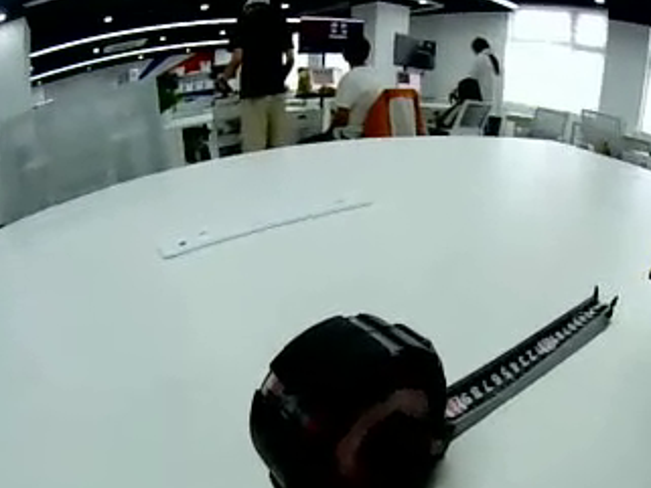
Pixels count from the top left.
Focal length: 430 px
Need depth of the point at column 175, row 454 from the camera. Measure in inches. 8.3
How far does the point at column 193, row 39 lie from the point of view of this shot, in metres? 5.952
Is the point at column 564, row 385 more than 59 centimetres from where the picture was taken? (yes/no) No
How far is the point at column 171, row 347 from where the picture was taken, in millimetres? 310
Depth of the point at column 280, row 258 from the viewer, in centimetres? 44.5
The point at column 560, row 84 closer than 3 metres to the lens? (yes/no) No
